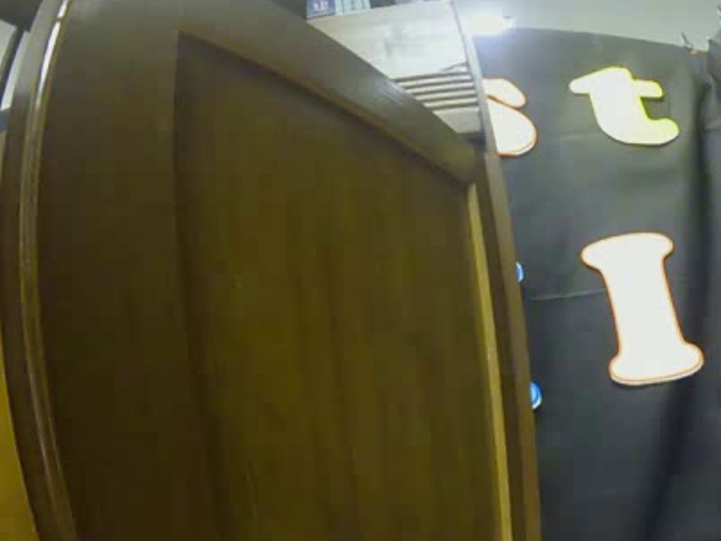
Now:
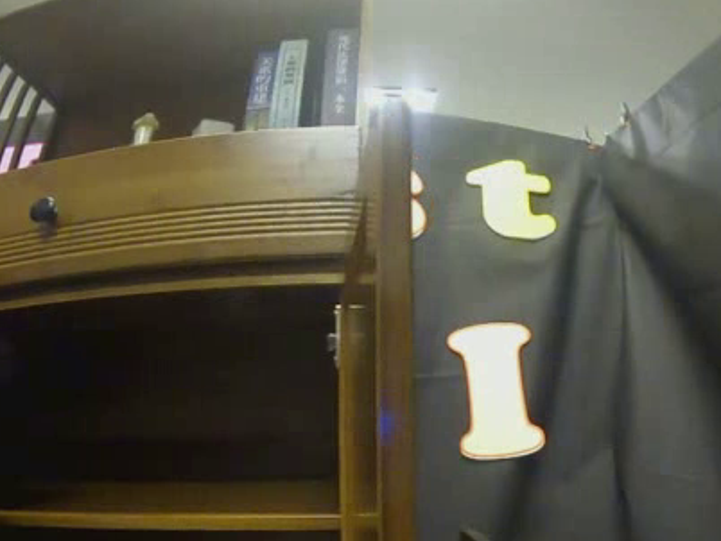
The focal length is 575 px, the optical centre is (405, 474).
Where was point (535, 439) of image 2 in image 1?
[692, 359]
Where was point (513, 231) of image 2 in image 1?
[633, 138]
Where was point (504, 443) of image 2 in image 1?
[658, 365]
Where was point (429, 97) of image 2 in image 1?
[507, 22]
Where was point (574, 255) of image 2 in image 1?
[705, 160]
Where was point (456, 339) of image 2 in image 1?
[591, 253]
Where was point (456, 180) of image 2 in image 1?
[559, 90]
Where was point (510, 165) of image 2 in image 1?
[614, 72]
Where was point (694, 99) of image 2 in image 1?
out of view
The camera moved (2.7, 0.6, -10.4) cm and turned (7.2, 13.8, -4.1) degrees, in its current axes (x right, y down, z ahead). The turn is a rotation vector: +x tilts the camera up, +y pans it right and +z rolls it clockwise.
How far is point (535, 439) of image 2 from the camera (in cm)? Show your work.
Same point in image 1: (692, 359)
Lens distortion: too large to triangulate
Depth: about 123.8 cm
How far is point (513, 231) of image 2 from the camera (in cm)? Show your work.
Same point in image 1: (633, 138)
Lens distortion: too large to triangulate
Depth: about 127.5 cm
